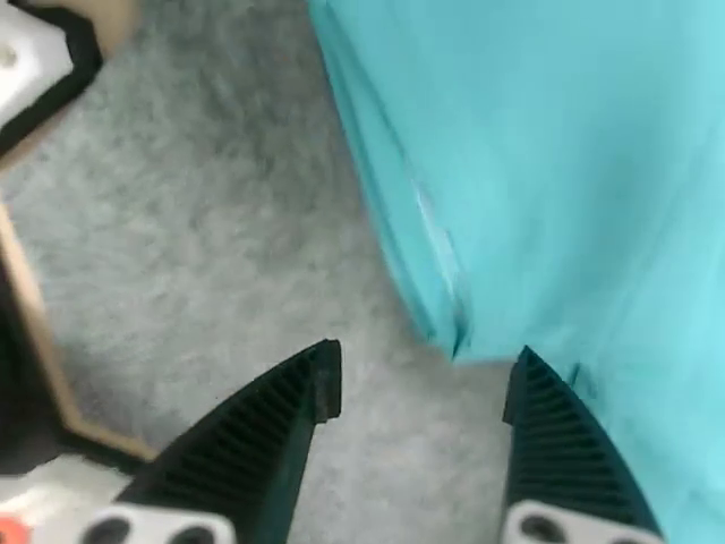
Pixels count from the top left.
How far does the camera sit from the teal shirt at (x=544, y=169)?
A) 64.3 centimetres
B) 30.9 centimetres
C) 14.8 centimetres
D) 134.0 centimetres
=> C
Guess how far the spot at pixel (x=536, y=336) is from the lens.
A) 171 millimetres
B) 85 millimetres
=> A
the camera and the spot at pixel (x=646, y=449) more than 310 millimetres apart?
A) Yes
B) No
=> B
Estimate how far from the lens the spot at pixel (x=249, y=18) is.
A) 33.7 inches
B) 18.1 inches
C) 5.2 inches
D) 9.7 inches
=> C
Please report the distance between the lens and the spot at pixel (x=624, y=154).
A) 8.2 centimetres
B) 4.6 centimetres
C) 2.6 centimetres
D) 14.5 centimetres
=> D
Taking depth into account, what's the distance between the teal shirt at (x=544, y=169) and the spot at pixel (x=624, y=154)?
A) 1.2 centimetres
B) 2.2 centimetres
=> B
